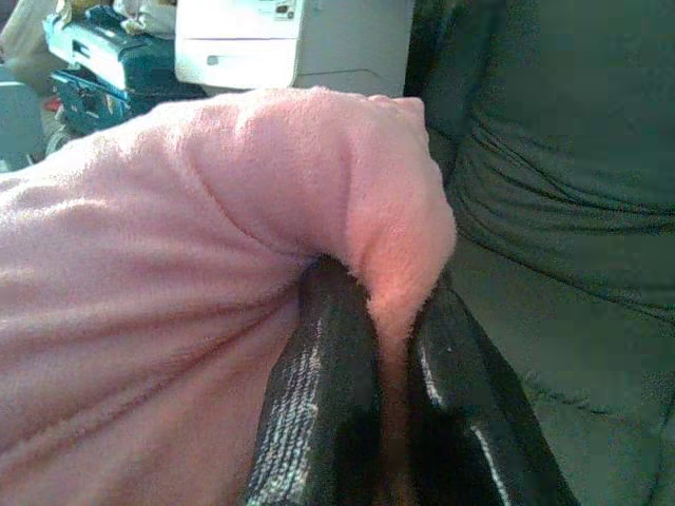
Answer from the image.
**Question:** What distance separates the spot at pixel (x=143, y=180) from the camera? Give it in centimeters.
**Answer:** 9.7 cm

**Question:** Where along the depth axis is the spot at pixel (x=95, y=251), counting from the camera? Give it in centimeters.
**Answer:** 8.9 cm

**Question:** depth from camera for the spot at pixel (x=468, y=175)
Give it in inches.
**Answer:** 36.0 in

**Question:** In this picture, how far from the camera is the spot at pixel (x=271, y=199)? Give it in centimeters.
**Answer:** 8.9 cm

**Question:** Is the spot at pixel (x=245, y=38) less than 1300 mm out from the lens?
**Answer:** yes

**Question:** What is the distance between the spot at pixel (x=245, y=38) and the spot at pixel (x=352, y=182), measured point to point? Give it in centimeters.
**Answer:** 80.0 cm

